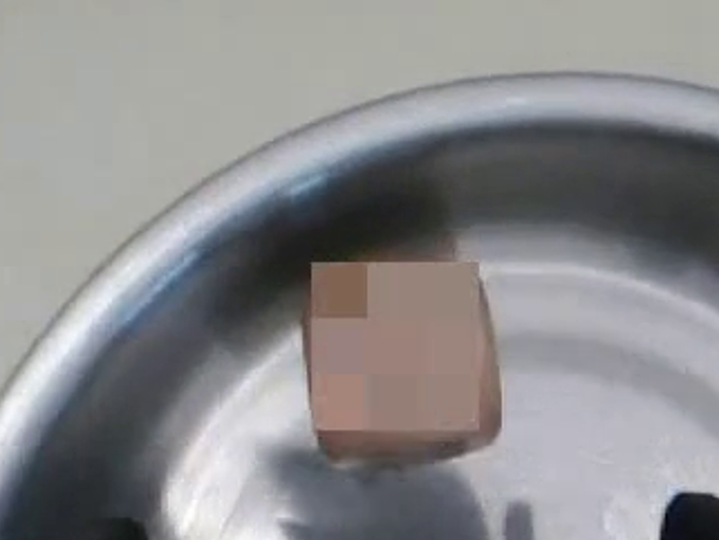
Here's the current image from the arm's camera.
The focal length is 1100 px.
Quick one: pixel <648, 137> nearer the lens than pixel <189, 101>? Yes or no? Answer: yes
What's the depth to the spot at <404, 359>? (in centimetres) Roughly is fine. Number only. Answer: 17
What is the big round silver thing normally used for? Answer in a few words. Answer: Holding or mixing food
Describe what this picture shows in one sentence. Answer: A pinkish-brown, block-like object, mostly hidden by pixelation, sits inside a shiny metal bowl on a pale surface, with dark tips showing at the bottom edge of the view.
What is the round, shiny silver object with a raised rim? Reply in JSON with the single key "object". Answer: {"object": "metal bowl"}
